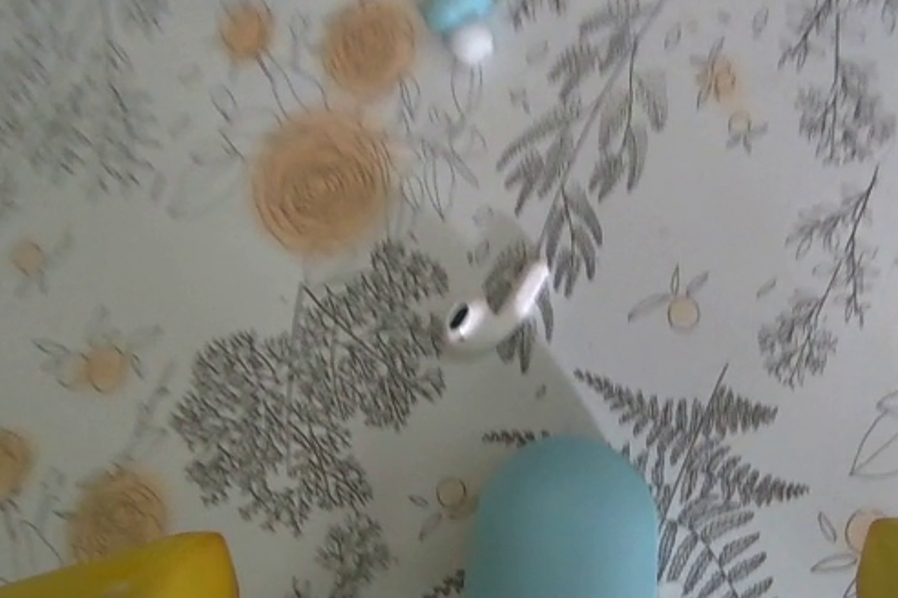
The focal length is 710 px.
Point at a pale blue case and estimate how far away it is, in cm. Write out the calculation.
Position in the image: (561, 578)
Opposite edges: (466, 573), (655, 590)
Size in pixels = sqrt((655 - 466)**2 + (590 - 573)**2) = 190 px
Physical size ~ 4.0 cm
Distance from the camera = focal length * physical size / size in pixels = 710 * 4.0 / 190 = 14.9 cm
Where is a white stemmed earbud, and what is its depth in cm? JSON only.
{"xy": [486, 312], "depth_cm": 17.8}
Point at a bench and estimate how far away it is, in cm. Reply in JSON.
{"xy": [163, 323], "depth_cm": 19.5}
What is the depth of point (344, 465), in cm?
18.2
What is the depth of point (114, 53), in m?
0.211
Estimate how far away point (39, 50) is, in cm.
21.4
